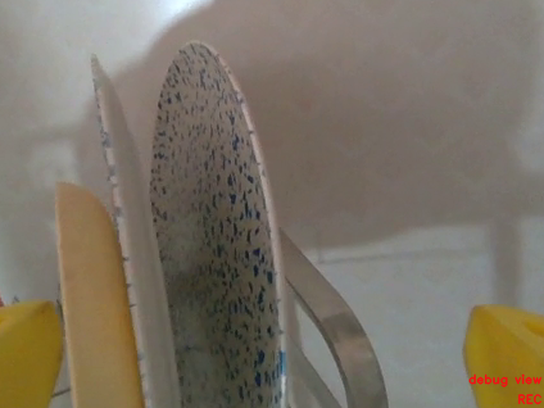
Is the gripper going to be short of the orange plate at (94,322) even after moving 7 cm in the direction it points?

No.

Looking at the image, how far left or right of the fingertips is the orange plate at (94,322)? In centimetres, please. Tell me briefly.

Should be 5.2 cm to the left.

